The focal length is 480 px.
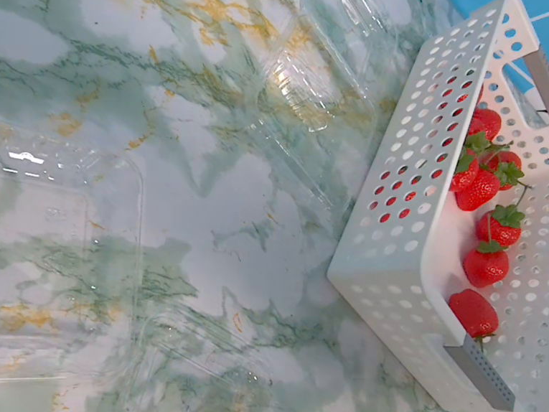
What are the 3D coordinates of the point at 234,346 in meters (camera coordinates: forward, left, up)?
(0.292, 0.025, -0.082)

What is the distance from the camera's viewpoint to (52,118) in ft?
0.78

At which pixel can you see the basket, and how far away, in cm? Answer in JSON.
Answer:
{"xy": [392, 250], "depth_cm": 32.5}

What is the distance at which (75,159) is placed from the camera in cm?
24.1

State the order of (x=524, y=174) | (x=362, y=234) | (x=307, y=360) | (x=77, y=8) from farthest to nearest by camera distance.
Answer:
(x=524, y=174) → (x=362, y=234) → (x=307, y=360) → (x=77, y=8)

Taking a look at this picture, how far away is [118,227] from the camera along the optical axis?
0.824 ft

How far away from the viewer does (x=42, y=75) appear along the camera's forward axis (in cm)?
23.7

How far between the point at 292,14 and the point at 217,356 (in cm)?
24.1

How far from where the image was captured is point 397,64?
473 millimetres

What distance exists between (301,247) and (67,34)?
0.640 ft

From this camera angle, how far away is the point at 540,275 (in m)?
0.48

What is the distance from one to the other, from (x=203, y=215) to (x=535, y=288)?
343 mm

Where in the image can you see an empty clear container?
(19, 250)

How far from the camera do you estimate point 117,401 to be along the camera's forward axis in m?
0.23

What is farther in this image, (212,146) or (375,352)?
(375,352)

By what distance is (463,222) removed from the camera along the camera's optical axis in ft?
1.68

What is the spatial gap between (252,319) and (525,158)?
15.17 inches

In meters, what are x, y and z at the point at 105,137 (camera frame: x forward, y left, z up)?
(0.255, 0.091, 0.034)

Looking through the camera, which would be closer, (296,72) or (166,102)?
(166,102)
